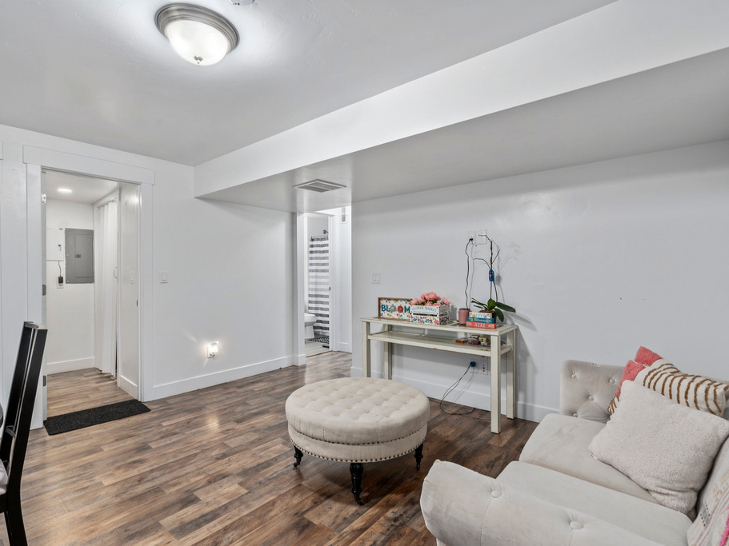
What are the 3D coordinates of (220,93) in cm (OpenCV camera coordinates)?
(-90, -112, 235)

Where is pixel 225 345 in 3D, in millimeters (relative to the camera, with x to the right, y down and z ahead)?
(-1581, 826, 4261)

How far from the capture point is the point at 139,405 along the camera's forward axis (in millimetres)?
3491

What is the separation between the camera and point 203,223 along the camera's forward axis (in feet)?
13.4

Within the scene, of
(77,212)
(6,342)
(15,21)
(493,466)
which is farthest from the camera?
(77,212)

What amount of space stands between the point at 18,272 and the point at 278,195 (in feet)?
7.25

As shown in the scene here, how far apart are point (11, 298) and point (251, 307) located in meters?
2.15

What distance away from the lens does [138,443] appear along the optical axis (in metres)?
2.73

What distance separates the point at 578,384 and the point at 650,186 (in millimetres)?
1578

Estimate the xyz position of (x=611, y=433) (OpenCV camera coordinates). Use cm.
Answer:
(102, 67, 157)

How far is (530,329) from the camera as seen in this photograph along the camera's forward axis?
3162mm

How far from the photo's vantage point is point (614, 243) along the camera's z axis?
2.79 metres

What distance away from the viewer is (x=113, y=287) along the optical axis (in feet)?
14.4

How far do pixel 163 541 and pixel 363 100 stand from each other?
8.62ft

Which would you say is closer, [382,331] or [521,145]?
[521,145]

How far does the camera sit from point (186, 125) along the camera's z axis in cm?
285

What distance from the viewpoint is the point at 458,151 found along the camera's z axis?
8.32 feet

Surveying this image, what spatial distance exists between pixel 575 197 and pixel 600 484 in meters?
2.17

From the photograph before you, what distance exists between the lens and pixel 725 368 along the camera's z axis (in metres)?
2.41

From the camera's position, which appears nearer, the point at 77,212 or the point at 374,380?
the point at 374,380

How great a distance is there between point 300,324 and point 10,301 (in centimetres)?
283

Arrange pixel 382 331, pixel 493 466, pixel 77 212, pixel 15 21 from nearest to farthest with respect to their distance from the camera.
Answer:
pixel 15 21 → pixel 493 466 → pixel 382 331 → pixel 77 212
